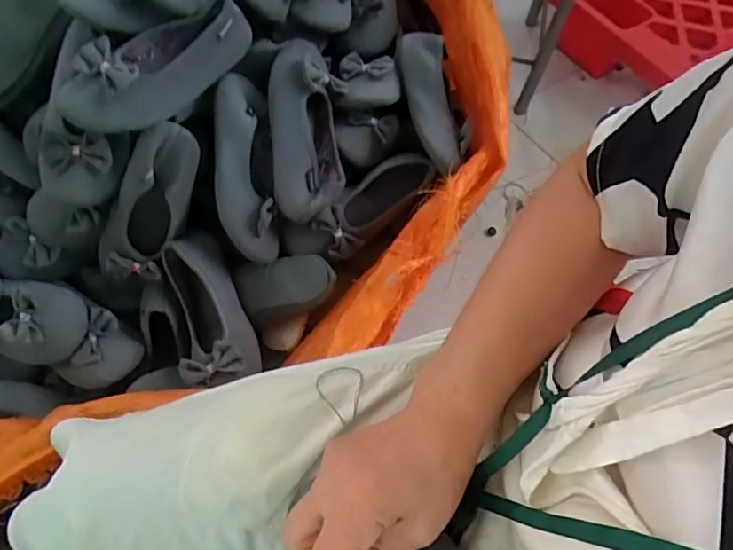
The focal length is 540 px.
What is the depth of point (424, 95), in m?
0.72
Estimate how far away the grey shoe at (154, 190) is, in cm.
66.7
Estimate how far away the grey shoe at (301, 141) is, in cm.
71.4
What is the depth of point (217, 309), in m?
0.66
